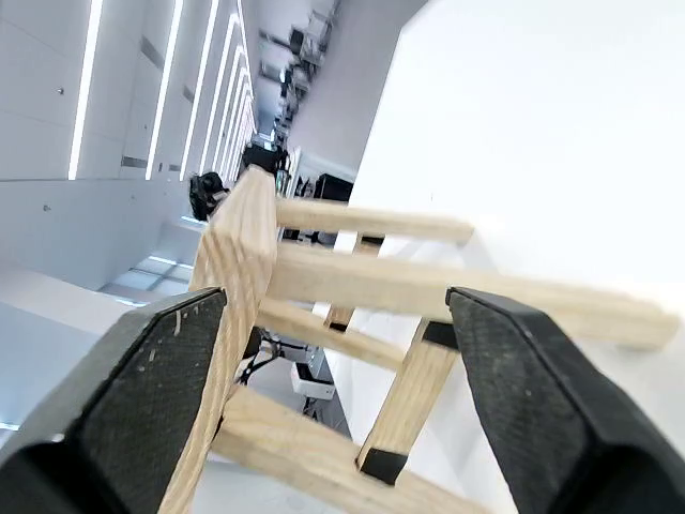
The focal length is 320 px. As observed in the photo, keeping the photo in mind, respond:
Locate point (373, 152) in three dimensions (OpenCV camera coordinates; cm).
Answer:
(7.7, -28.7, 74.3)

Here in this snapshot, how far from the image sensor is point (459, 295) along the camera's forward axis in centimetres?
9.6

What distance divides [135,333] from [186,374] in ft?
0.06

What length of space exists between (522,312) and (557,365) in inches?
0.59

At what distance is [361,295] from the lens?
0.14 m

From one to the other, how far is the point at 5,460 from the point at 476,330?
92 mm

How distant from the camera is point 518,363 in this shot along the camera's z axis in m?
0.07

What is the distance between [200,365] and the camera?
86 mm

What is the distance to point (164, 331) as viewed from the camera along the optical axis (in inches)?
2.68

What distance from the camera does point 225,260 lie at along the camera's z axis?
0.419ft

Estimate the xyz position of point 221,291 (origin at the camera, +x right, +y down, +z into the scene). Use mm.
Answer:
(-36, 4, 99)

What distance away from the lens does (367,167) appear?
0.76 m

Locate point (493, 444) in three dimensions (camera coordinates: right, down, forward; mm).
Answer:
(37, 39, 77)

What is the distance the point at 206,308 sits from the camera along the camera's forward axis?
0.291 ft

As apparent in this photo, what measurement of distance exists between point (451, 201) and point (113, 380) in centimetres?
39.4

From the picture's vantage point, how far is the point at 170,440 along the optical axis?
72 mm
